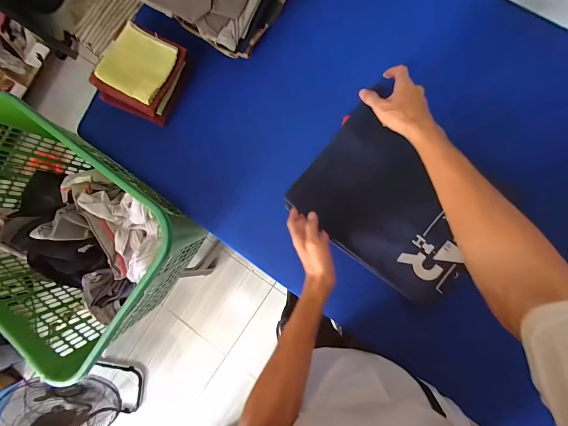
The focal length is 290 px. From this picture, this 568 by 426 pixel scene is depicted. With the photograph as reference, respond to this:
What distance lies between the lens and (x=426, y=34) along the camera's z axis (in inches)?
23.25

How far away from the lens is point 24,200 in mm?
811

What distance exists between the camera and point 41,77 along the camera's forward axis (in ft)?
4.73

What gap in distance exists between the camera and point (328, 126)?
72.0 centimetres

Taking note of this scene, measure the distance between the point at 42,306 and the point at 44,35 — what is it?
1.46 metres

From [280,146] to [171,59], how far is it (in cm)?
29.0

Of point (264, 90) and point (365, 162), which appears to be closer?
point (365, 162)

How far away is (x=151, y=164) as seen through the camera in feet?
1.97

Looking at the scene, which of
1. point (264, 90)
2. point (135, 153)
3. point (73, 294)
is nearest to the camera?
point (135, 153)

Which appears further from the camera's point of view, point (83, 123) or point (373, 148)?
point (83, 123)

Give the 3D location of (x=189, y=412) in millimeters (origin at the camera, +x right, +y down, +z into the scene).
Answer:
(-478, 1008, 1465)

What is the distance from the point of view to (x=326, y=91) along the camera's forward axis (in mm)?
705

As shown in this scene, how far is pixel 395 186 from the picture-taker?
0.52 metres

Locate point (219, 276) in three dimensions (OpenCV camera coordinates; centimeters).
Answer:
(-31.5, 31.0, 141.3)

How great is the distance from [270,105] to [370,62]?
248 mm

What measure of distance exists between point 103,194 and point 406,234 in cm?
69.6

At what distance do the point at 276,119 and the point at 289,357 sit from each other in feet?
1.73

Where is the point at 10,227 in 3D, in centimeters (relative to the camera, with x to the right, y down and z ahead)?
(-71.8, 3.7, 76.1)

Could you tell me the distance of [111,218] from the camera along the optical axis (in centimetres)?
71.9

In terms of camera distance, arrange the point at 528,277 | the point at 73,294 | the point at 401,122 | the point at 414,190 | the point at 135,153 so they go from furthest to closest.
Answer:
the point at 73,294, the point at 135,153, the point at 414,190, the point at 401,122, the point at 528,277

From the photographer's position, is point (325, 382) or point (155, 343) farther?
point (155, 343)

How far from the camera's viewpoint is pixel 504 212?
0.30 m

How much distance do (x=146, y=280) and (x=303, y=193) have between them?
0.35 metres
